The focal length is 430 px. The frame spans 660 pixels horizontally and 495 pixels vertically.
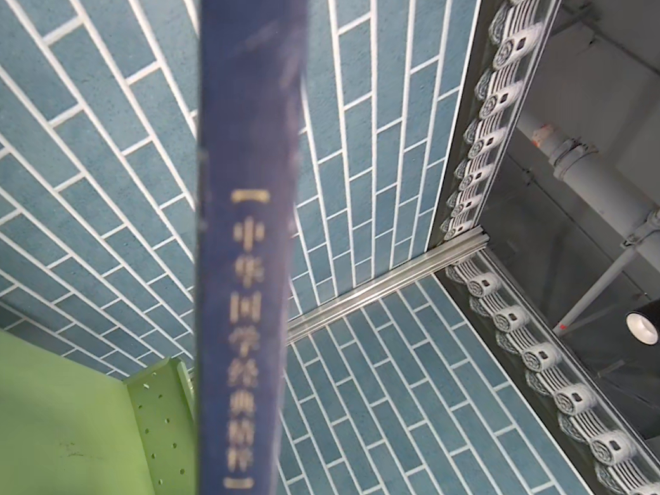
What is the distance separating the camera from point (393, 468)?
31.22 inches

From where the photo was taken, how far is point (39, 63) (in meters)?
0.323

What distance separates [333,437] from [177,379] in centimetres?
41.9

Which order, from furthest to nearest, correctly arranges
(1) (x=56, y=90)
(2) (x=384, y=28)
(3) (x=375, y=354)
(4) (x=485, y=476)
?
(3) (x=375, y=354)
(4) (x=485, y=476)
(2) (x=384, y=28)
(1) (x=56, y=90)

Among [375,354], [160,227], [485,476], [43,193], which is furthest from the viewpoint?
[375,354]

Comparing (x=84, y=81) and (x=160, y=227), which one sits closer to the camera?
(x=84, y=81)

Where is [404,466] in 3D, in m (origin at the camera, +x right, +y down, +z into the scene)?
(0.127, 0.371, 0.794)

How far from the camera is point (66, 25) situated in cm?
31.9

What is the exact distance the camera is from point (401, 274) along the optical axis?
0.948 metres

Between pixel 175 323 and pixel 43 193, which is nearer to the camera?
pixel 43 193

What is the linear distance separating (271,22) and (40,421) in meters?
0.388

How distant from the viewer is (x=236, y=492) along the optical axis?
0.177 ft

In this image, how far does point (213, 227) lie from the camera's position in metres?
0.045

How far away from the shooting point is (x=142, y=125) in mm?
413

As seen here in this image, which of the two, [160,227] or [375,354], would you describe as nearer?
[160,227]

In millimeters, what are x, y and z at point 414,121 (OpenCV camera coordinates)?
(100, -149, 620)

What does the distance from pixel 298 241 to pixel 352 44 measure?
29.7cm

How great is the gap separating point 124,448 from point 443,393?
60.5 centimetres

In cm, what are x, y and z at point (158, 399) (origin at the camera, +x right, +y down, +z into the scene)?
(-21.6, 18.1, 49.6)

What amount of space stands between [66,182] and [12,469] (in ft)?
0.896

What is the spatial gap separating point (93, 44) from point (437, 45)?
0.370 m

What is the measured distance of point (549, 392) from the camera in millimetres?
837

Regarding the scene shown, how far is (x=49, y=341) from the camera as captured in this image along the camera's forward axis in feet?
1.903
